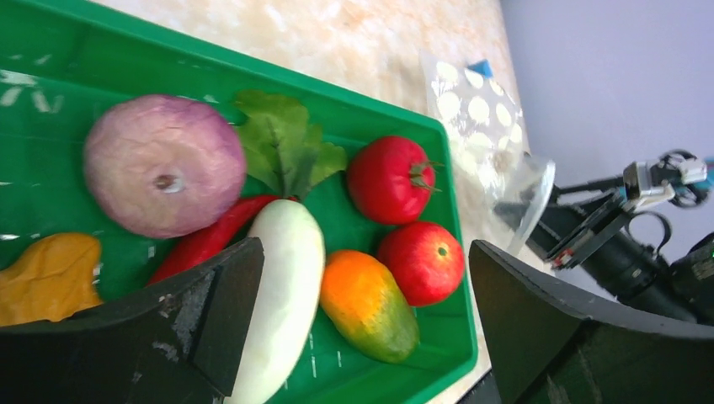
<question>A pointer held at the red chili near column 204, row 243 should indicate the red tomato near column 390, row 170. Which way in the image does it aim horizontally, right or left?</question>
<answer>right</answer>
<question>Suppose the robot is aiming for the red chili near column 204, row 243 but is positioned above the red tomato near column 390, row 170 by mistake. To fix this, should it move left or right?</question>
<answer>left</answer>
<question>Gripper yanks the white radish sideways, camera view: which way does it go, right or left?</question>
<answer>right</answer>
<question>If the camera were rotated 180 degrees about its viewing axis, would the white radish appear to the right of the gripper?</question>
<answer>yes</answer>
